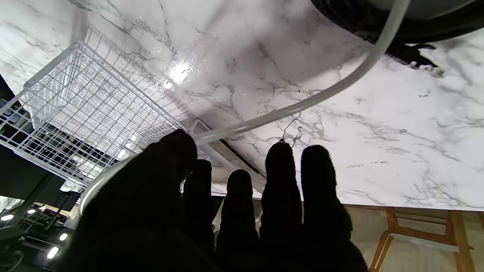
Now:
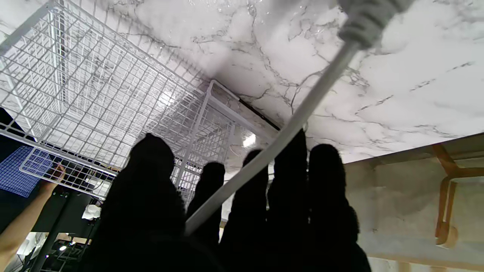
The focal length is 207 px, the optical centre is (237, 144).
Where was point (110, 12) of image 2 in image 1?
[121, 56]
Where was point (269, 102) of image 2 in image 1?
[241, 144]
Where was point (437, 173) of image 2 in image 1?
[381, 225]
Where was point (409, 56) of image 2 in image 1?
[344, 147]
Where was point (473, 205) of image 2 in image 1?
[400, 260]
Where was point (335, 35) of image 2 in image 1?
[291, 120]
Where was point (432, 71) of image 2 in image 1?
[361, 159]
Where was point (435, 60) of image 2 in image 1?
[362, 154]
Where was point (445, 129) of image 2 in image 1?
[375, 197]
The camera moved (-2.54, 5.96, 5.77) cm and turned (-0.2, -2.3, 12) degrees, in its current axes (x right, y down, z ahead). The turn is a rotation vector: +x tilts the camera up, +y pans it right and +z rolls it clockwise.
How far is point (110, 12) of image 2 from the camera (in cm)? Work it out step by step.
Match in image 1: (121, 56)
Lens distortion: small
With the camera's turn undone = (121, 56) rotated by (0.2, 2.3, -12) degrees = (116, 82)
Parallax in y = 82 - 12 = 70 px
Pixels from centre = 82 - 144 = -62 px
Depth = (focal length · move down - pixels from centre · move ahead) / parallax = (207 · 5.96 - (-62) · 5.77) / 70 = (1233.72 - (-357.74)) / 70 = 1591.46 / 70 = 22.7 cm
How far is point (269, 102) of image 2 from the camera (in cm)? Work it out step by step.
Match in image 1: (241, 144)
Lens distortion: small
With the camera's turn undone = (241, 144) rotated by (0.2, 2.3, -12) degrees = (249, 142)
Parallax in y = 142 - 102 = 40 px
Pixels from centre = 142 - 144 = -2 px
Depth = (focal length · move down - pixels from centre · move ahead) / parallax = (207 · 5.96 - (-2) · 5.77) / 40 = (1233.72 - (-11.54)) / 40 = 1245.26 / 40 = 31.1 cm
